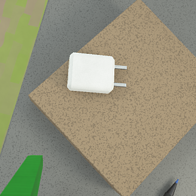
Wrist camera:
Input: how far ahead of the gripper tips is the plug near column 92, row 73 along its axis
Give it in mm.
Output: 145 mm
